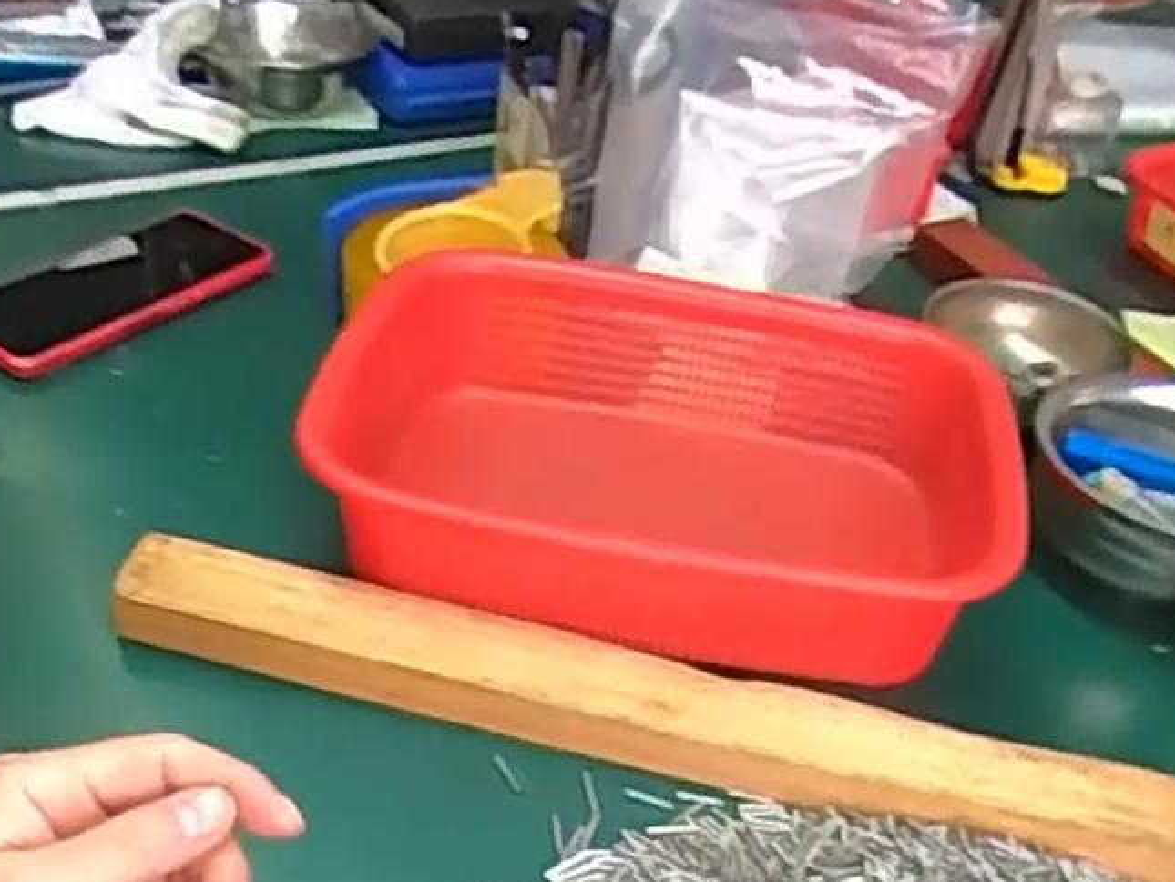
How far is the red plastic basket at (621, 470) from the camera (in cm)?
60.1
